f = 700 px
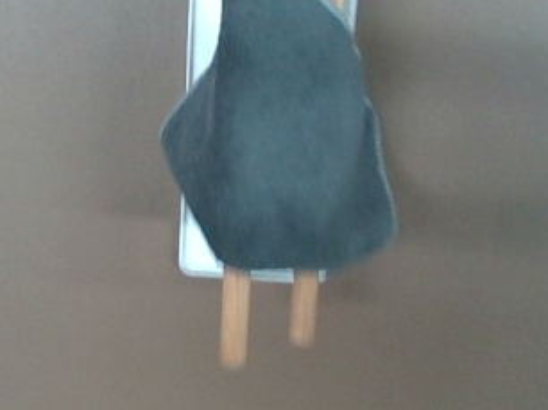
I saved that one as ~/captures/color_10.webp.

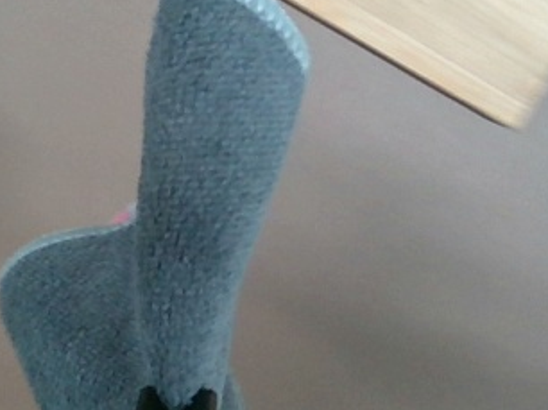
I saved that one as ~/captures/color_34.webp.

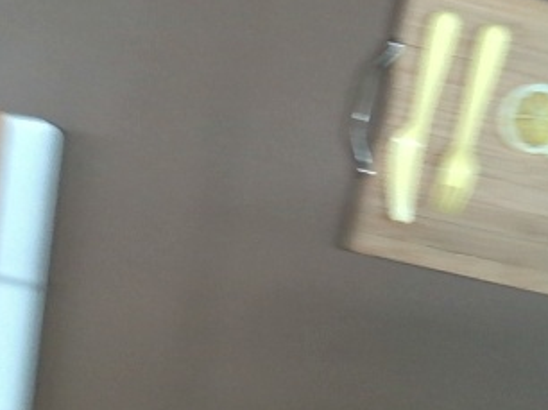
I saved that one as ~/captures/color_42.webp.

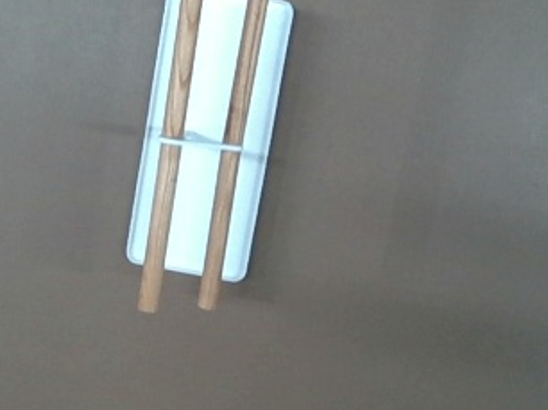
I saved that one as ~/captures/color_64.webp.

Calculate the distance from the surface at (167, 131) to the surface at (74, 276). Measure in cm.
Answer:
21.3
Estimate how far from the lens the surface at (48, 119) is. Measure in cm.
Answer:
58.8
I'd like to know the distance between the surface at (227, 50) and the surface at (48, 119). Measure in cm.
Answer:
17.1
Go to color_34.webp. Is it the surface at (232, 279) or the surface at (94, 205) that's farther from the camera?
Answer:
surface at (94, 205)
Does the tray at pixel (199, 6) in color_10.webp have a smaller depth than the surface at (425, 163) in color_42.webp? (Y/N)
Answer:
Y
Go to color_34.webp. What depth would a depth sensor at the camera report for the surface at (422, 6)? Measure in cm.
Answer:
48.4
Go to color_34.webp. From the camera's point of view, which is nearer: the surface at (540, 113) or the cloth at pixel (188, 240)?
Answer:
cloth at pixel (188, 240)
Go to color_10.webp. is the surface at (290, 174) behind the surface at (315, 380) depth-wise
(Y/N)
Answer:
N
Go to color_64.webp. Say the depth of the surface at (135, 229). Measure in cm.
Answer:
59.2
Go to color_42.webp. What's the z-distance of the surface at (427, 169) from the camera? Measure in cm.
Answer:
58.2
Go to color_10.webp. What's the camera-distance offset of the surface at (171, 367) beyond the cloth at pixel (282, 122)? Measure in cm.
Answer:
17.6
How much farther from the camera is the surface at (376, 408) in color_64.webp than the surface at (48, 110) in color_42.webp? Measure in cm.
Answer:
8.8
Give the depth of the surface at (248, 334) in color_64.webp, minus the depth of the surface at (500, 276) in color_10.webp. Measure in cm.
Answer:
10.7
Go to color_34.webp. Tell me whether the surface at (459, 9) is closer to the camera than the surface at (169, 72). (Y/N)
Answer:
N
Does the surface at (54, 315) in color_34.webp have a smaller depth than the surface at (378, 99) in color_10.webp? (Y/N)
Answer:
Y
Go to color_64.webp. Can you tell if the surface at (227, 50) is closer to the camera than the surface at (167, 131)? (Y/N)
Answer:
N
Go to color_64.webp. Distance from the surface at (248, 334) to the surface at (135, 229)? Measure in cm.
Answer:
13.6
